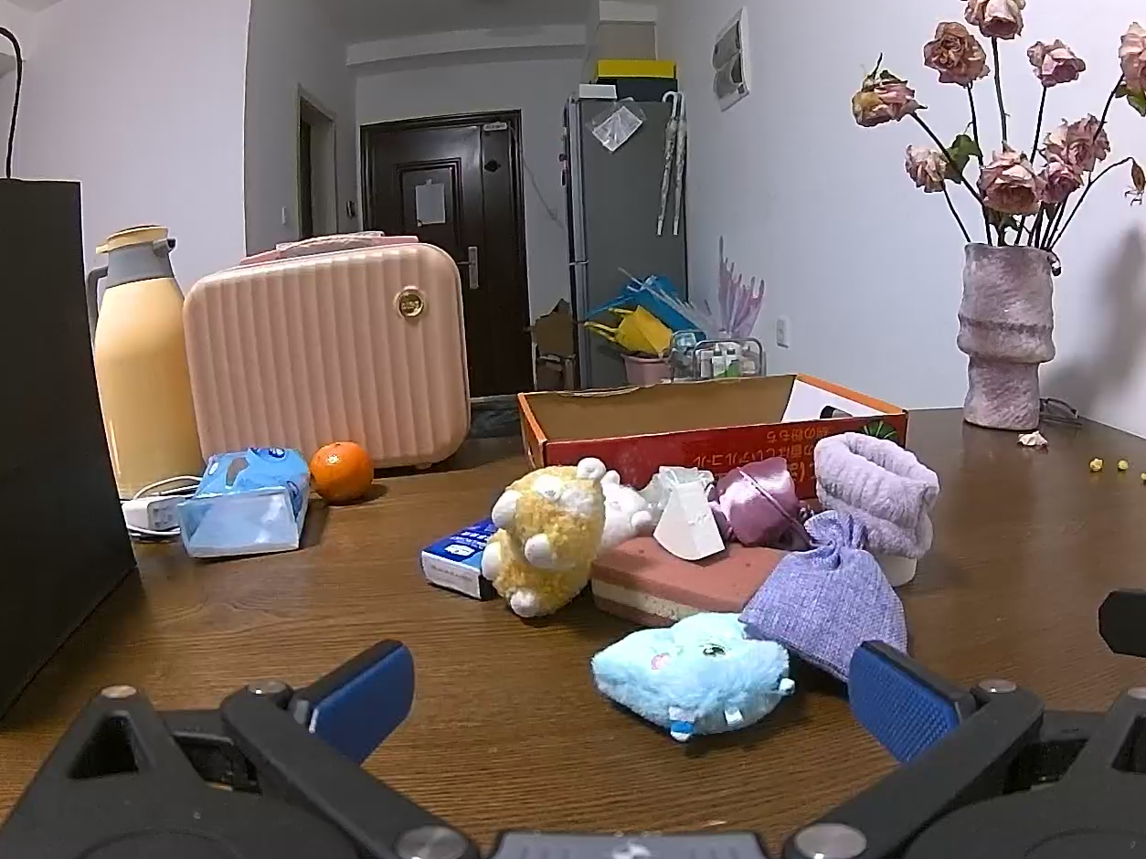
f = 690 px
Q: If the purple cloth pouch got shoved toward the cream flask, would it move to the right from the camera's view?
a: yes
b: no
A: b
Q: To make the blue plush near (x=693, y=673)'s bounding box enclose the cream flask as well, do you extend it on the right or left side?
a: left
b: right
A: a
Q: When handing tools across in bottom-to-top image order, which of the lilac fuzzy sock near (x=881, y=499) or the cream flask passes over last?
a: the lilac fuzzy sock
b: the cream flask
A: b
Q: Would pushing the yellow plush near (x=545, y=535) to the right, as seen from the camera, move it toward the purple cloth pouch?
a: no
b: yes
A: b
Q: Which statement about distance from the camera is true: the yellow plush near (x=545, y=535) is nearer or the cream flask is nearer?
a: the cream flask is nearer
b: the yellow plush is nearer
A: b
